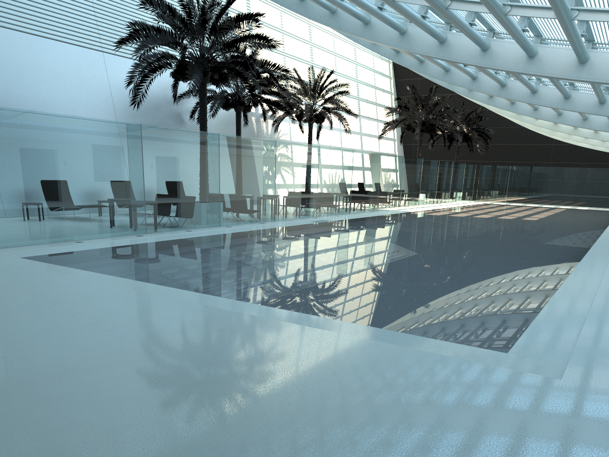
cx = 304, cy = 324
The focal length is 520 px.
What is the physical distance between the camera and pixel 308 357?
4.81 metres

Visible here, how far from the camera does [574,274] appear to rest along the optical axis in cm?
986

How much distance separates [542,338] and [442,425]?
9.22 feet

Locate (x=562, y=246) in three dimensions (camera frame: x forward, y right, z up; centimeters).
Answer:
(1426, 711, 217)

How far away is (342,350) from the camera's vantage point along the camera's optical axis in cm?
502

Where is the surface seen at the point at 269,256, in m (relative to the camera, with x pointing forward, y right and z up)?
(10.71, -0.72, 1.41)

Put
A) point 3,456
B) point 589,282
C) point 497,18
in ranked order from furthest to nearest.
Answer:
point 589,282 → point 497,18 → point 3,456

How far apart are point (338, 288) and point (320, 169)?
13129 millimetres

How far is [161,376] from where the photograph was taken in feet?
13.9

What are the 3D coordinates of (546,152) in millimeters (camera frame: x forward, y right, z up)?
(37735, 17637, 12541)

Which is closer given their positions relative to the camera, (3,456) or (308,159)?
(3,456)

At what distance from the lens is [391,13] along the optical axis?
1191 centimetres

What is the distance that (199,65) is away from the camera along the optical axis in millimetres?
14097

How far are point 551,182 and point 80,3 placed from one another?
31448 mm

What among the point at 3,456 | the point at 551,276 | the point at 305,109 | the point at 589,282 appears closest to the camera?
the point at 3,456

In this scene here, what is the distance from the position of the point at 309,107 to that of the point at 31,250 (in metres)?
18.1

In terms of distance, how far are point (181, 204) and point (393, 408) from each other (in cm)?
1174

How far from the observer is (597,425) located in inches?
144

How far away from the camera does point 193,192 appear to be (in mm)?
14431

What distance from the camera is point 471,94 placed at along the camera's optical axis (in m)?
22.3

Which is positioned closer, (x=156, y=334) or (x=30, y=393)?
(x=30, y=393)

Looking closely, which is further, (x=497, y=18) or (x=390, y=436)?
(x=497, y=18)

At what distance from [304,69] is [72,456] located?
3203 centimetres
